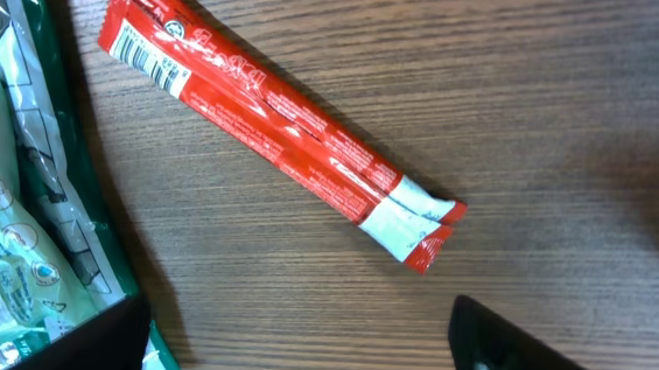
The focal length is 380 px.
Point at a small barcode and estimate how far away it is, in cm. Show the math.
Position in the image: (133, 48)
Opposite edges: (117, 37), (186, 82)
Apparent size = sqrt((186 - 117)^2 + (82 - 37)^2) = 82 px
True size: about 3.2 cm
Distance = focal length * true size / apparent size = 380 * 3.2 / 82 = 14.8 cm
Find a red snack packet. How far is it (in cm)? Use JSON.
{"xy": [216, 58], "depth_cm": 13.2}
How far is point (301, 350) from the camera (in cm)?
18.7
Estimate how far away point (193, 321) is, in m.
0.192
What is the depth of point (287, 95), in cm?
13.3
